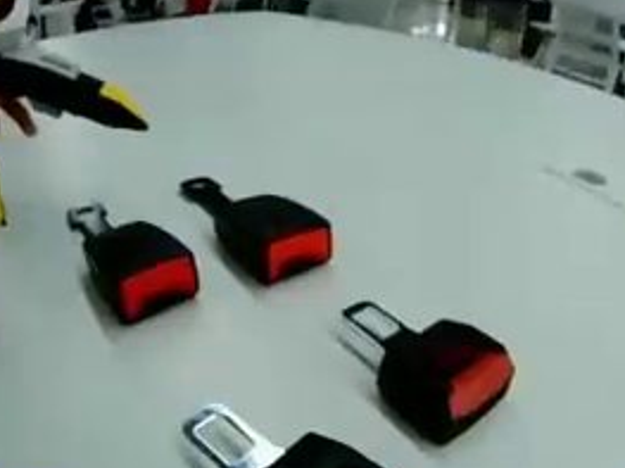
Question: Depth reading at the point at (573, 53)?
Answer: 2.709 m

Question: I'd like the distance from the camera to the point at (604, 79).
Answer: 2.539 m

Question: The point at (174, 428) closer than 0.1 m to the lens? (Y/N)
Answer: N

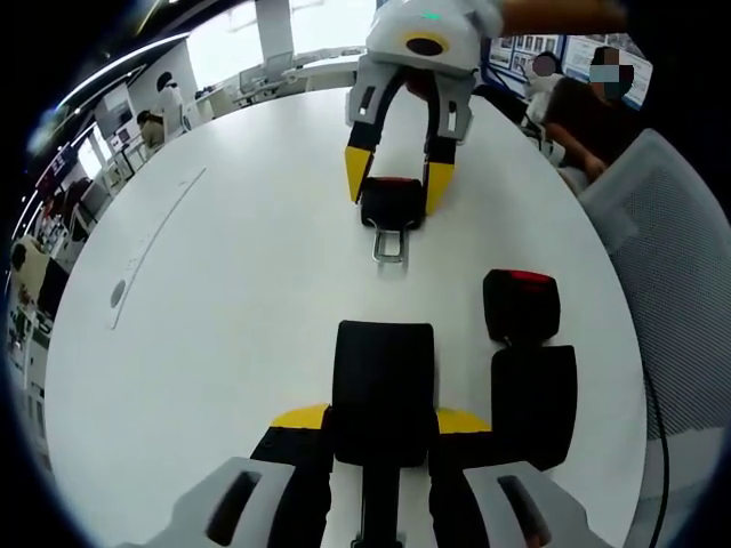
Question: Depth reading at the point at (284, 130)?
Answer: 0.335 m

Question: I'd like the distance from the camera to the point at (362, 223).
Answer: 0.197 m

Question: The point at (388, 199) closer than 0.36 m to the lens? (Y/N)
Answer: Y

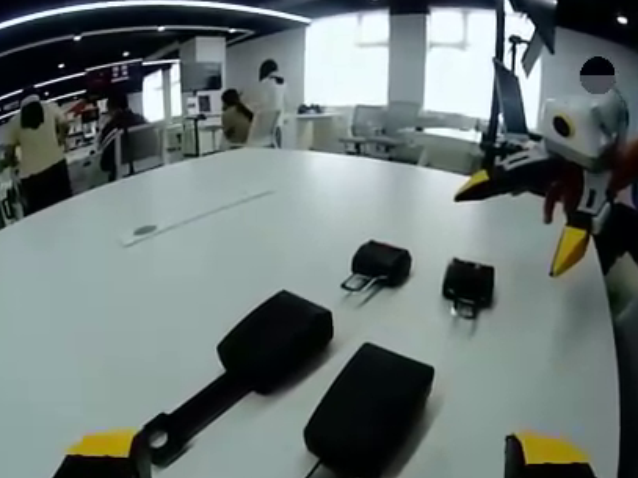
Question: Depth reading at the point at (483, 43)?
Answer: 3.438 m

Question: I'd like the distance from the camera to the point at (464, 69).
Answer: 3.696 m

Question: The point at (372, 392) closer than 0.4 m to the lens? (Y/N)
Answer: Y

